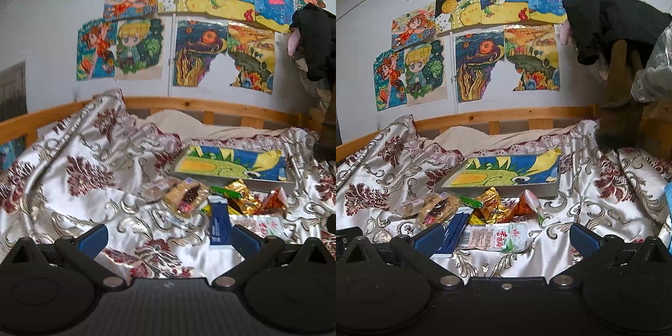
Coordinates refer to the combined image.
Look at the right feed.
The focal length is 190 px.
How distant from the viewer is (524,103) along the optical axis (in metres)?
0.930

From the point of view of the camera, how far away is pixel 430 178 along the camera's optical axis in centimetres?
61.7

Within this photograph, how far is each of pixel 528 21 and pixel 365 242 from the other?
3.514 ft

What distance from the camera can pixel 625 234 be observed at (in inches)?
11.24

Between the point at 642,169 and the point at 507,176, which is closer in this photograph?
the point at 642,169

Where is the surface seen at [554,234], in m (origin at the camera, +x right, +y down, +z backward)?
(0.087, 0.114, -0.309)

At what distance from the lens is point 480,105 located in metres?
0.952

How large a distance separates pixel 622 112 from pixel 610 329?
0.569 m

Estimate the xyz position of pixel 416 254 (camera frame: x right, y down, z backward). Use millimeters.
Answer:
(-36, 35, -68)

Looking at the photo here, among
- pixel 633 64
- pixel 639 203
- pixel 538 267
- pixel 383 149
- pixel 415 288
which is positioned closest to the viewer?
pixel 415 288

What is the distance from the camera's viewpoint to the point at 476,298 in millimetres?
46

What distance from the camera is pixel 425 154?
2.466 feet

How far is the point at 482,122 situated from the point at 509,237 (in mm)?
674

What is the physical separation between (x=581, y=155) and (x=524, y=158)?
8.02 inches

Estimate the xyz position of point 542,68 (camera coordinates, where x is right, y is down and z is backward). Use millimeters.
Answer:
(188, -495, -859)

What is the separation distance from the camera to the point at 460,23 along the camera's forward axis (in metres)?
0.784

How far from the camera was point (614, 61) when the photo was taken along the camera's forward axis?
437 millimetres

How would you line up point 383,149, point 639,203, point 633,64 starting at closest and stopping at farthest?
point 639,203
point 633,64
point 383,149

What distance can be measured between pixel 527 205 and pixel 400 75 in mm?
1035

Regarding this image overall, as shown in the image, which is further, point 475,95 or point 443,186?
point 475,95

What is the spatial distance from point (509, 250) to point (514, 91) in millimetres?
797

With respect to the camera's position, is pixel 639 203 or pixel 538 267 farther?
pixel 639 203

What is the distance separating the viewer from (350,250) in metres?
0.061
